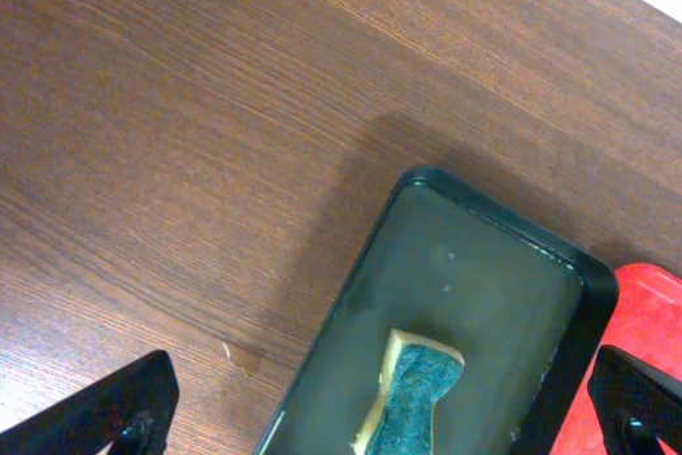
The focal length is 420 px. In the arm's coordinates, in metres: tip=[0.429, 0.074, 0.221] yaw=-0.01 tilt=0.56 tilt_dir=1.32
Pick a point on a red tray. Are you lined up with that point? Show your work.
Red tray: pixel (673, 325)
Going straight down, the gripper lands at: (341, 292)
Gap right in the image ≈ 0.286 m
Gap up in the image ≈ -0.031 m
Image right, in the arm's axes = (cos(yaw), sin(yaw)) = (cos(-0.01), sin(-0.01)) = (1.000, -0.010)
Image up, in the arm's axes = (-sin(yaw), cos(yaw)) = (0.010, 1.000)
Move = gap right · image right + gap up · image up = 0.286 · (1.000, -0.010) + (-0.031) · (0.010, 1.000) = (0.286, -0.034) m
Target = tip + move = (0.429, 0.074) + (0.286, -0.034) = (0.715, 0.040) m
Length of the move = √(0.286² + (-0.034)²) = 0.288 m
Lined up (within 0.02 m)? 0.288 ≥ 0.02, so no
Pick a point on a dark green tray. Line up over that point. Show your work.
Dark green tray: pixel (468, 278)
Going straight down, the gripper lands at: (341, 292)
Gap right in the image ≈ 0.100 m
Gap up in the image ≈ 0.009 m
Image right, in the arm's axes = (cos(yaw), sin(yaw)) = (cos(-0.01), sin(-0.01)) = (1.000, -0.010)
Image up, in the arm's axes = (-sin(yaw), cos(yaw)) = (0.010, 1.000)
Move = gap right · image right + gap up · image up = 0.100 · (1.000, -0.010) + 0.009 · (0.010, 1.000) = (0.100, 0.008) m
Target = tip + move = (0.429, 0.074) + (0.100, 0.008) = (0.529, 0.082) m
Length of the move = √(0.100² + 0.008²) = 0.100 m
Lined up before the move (within 0.02 m)? 0.100 ≥ 0.02, so no
